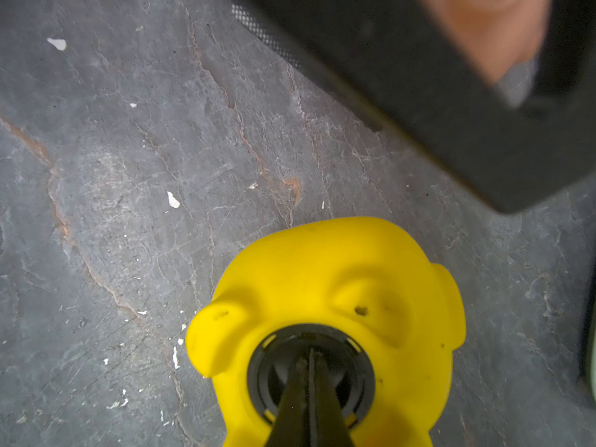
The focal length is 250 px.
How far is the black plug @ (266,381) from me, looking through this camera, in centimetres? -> ~8.6 cm
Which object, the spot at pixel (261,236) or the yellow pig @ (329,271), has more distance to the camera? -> the spot at pixel (261,236)
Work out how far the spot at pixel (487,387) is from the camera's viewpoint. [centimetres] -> ~20.3 cm
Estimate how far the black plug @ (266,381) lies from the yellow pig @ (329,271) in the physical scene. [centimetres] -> ~4.1 cm
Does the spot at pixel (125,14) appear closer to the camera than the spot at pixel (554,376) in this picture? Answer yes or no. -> yes
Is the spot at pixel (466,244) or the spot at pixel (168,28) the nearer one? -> the spot at pixel (168,28)
